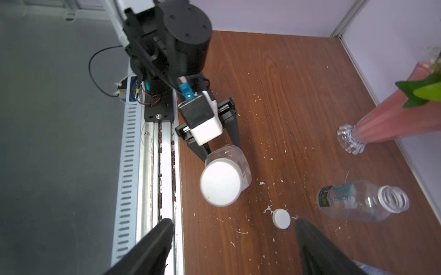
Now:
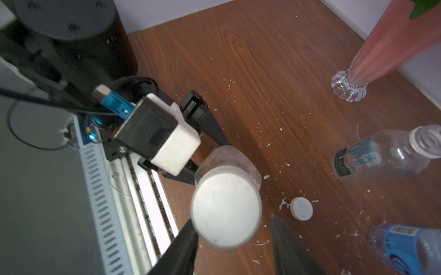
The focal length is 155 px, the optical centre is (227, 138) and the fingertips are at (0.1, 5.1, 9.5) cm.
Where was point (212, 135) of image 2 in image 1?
[230, 133]
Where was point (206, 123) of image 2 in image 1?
[230, 124]
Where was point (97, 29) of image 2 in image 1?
[198, 41]
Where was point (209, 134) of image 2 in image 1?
[228, 132]
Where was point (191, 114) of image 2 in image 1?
[222, 113]
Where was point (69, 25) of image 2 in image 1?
[186, 34]
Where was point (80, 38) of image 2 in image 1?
[188, 43]
